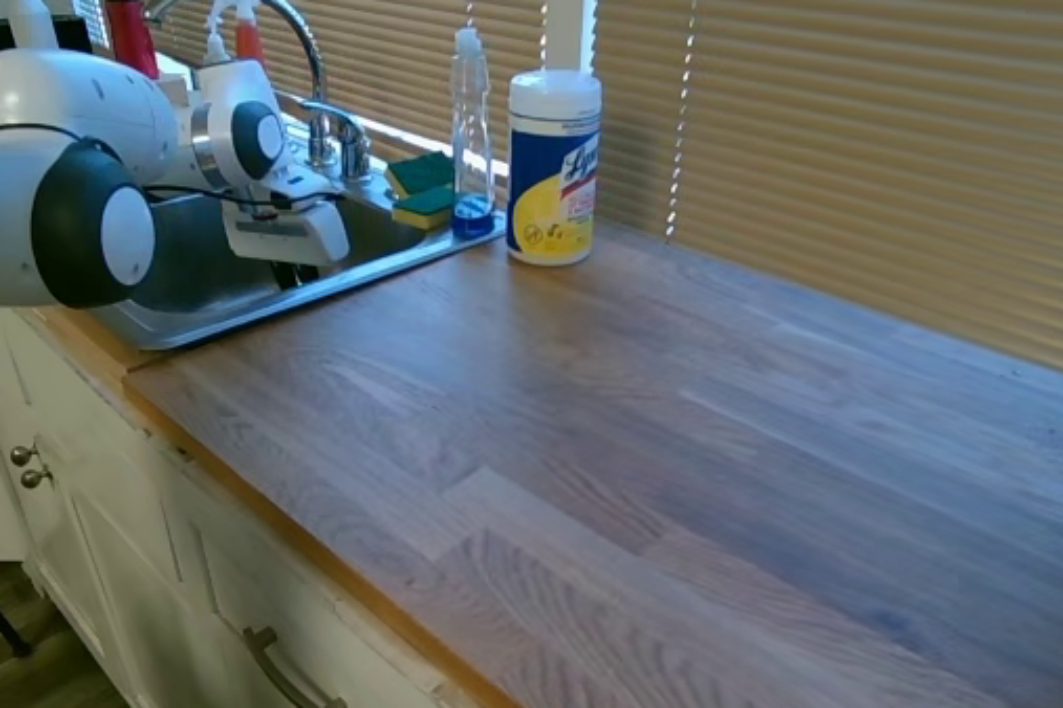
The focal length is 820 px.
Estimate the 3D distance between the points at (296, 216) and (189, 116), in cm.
16.6
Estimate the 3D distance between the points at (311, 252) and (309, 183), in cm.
8.5
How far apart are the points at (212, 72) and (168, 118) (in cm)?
27.1
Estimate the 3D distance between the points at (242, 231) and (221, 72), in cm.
22.7
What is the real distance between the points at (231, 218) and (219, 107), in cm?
22.6
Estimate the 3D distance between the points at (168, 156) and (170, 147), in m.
0.007
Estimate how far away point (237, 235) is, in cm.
111.4
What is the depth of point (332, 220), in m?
1.019
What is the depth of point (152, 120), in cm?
67.9
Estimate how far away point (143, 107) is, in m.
0.677
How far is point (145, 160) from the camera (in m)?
0.686
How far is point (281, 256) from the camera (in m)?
1.081
